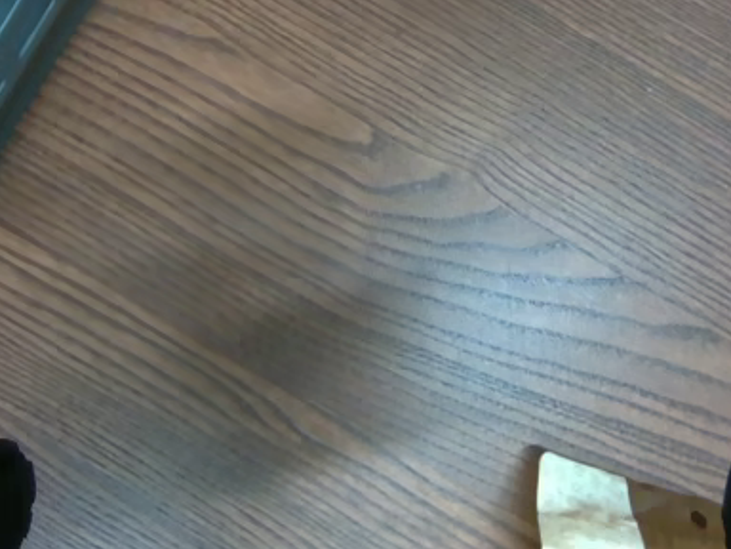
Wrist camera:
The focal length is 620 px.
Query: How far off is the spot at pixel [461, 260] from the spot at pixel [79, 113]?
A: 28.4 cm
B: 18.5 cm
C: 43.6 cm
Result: B
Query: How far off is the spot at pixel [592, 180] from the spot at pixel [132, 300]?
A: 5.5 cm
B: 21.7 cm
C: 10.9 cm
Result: B
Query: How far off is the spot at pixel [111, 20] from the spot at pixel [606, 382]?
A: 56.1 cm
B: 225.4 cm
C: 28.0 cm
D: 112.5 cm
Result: C
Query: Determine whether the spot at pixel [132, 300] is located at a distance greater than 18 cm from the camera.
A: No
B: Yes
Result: B
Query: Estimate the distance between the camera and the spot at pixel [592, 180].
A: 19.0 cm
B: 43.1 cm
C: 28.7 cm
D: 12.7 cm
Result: C
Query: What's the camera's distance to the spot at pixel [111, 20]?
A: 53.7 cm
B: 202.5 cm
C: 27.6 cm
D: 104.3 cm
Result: C
